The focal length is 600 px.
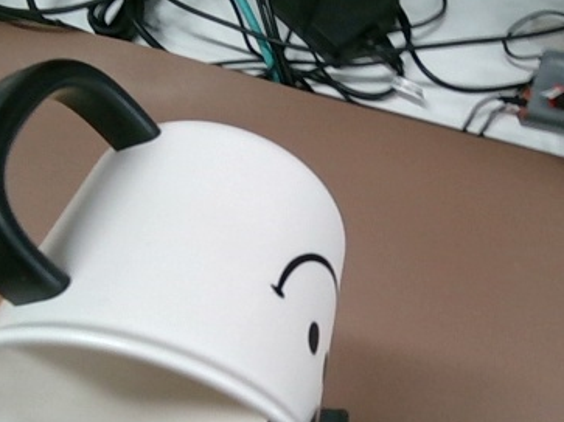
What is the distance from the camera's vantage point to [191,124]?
0.553ft

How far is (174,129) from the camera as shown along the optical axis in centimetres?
16.7

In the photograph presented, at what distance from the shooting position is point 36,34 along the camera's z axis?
56.8 centimetres

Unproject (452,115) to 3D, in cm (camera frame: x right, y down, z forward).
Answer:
(15.6, -8.7, 53.9)

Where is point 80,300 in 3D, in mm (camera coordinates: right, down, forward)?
(-40, 18, 125)

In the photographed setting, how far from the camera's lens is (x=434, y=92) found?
0.548 metres

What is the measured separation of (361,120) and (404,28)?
0.108m

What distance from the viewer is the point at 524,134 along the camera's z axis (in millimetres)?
531

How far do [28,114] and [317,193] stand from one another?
0.251ft

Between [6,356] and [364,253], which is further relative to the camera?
[364,253]

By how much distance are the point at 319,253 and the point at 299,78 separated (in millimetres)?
408

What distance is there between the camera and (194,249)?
13.7cm

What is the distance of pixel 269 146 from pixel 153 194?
38mm

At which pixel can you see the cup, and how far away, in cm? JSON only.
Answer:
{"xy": [171, 309], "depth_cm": 12.5}

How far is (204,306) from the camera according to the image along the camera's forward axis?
5.04 inches

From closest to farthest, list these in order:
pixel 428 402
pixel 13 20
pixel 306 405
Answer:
pixel 306 405, pixel 428 402, pixel 13 20

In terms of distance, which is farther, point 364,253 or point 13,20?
point 13,20

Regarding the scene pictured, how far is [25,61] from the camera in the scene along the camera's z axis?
0.559 meters
